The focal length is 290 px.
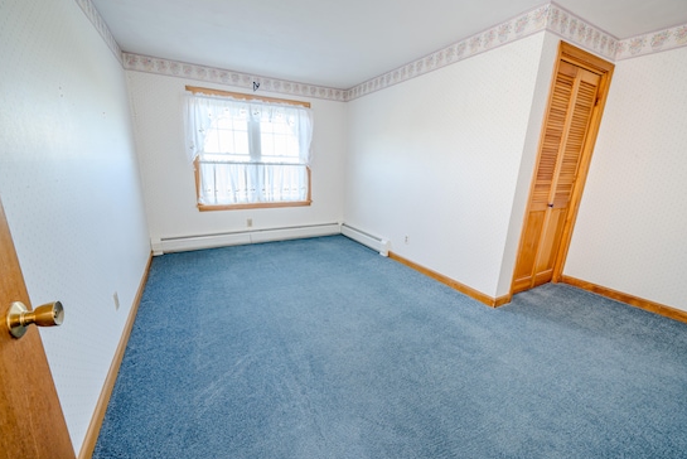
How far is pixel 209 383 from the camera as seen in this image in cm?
168

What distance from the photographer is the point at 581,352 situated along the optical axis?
6.54 feet

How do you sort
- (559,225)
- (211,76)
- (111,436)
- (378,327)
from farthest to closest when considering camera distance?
(211,76), (559,225), (378,327), (111,436)

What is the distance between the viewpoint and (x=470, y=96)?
2709 mm

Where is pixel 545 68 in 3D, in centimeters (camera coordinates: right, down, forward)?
(154, -122, 223)

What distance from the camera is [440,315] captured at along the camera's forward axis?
247 centimetres

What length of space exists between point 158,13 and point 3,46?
5.66 feet

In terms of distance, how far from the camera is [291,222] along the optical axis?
186 inches

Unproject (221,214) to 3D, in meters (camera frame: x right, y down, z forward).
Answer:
(-1.74, -0.19, 4.20)

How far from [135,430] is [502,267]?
2767 millimetres

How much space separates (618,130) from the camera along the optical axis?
2.70m

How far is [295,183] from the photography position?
4634 millimetres

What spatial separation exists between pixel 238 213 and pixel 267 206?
1.43 ft

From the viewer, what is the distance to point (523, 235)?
2663mm

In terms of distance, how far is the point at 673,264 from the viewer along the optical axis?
242cm

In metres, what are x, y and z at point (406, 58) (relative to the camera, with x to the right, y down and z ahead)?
(0.69, -1.86, 3.24)

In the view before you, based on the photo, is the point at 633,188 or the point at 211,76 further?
the point at 211,76

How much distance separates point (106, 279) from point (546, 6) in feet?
11.4

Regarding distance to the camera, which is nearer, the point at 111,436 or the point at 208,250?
the point at 111,436

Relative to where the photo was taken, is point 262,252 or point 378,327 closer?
point 378,327

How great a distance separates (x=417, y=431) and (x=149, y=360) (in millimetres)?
1684

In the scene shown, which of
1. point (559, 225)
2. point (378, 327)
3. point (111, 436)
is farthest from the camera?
point (559, 225)

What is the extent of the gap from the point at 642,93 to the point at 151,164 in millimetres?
5127
